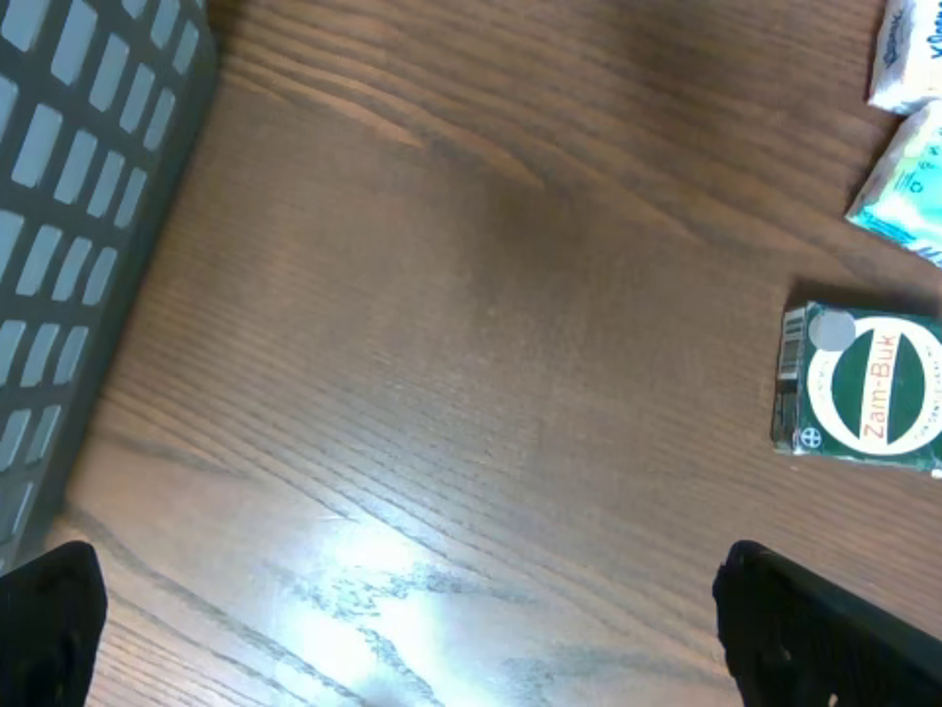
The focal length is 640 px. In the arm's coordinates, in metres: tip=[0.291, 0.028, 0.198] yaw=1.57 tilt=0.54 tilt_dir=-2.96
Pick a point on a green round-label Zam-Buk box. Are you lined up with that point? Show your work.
Green round-label Zam-Buk box: pixel (872, 364)
Where the gripper would land: (446, 461)
Gap right in the picture ≈ 0.174 m
Gap up in the picture ≈ 0.045 m
Picture right, in the arm's axes = (cos(yaw), sin(yaw)) = (cos(1.57), sin(1.57)) = (0.001, 1.000)
Picture up, in the arm's axes = (-sin(yaw), cos(yaw)) = (-1.000, 0.001)
Move = gap right * picture right + gap up * picture up = 0.174 * (0.001, 1.000) + 0.045 * (-1.000, 0.001) = (-0.045, 0.174) m
Target = tip + move = (0.291, 0.028) + (-0.045, 0.174) = (0.246, 0.202) m
Distance to move = sqrt((-0.045)^2 + 0.174^2) = 0.180 m
Lined up (within 0.02 m)? 0.180 >= 0.02, so no
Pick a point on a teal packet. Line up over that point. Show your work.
Teal packet: pixel (941, 203)
Where the gripper would land: (446, 461)
Gap right in the picture ≈ 0.199 m
Gap up in the picture ≈ 0.110 m
Picture right, in the arm's axes = (cos(yaw), sin(yaw)) = (cos(1.57), sin(1.57)) = (0.001, 1.000)
Picture up, in the arm's axes = (-sin(yaw), cos(yaw)) = (-1.000, 0.001)
Move = gap right * picture right + gap up * picture up = 0.199 * (0.001, 1.000) + 0.110 * (-1.000, 0.001) = (-0.110, 0.199) m
Target = tip + move = (0.291, 0.028) + (-0.110, 0.199) = (0.181, 0.227) m
Distance to move = sqrt((-0.110)^2 + 0.199^2) = 0.227 m
Lined up to begin with (within 0.02 m)? 0.227 >= 0.02, so no
